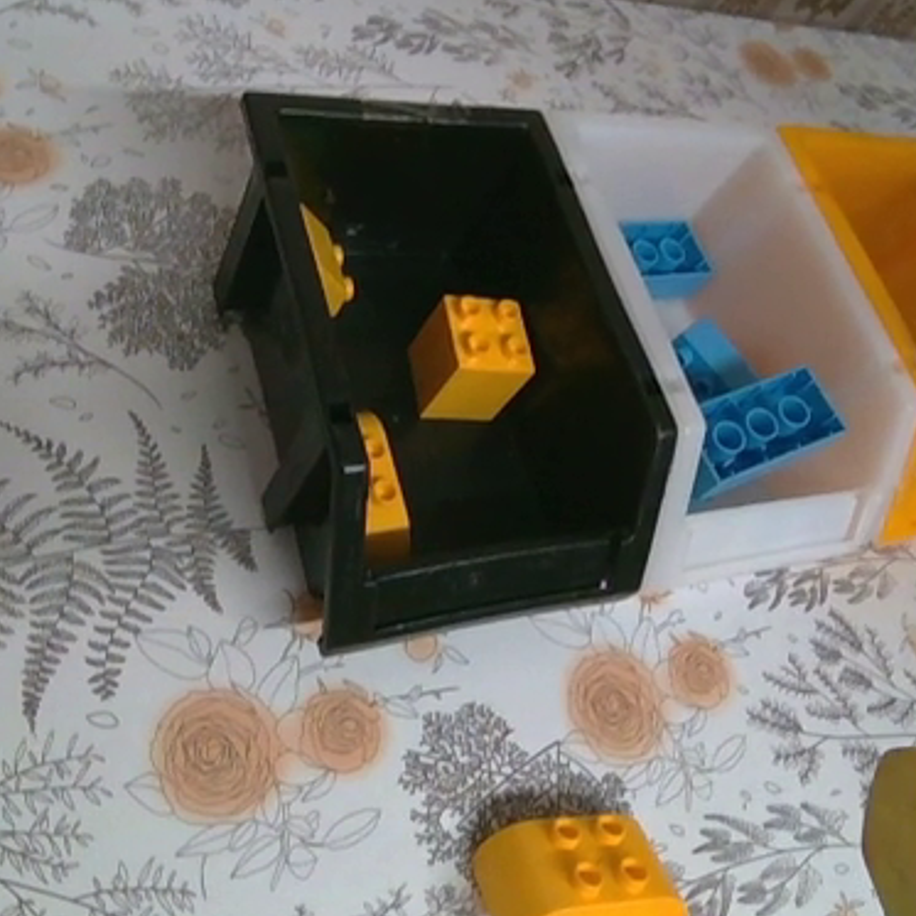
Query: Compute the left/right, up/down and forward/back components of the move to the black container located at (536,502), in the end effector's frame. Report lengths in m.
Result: 0.061 m right / 0.110 m down / 0.258 m forward.
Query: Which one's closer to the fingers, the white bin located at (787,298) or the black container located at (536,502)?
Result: The black container.
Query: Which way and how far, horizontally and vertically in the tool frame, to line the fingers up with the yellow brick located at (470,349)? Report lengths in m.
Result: 0.033 m right / 0.047 m down.
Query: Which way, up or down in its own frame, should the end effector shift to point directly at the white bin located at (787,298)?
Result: Down.
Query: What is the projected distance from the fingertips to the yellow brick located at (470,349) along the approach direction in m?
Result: 0.257 m.
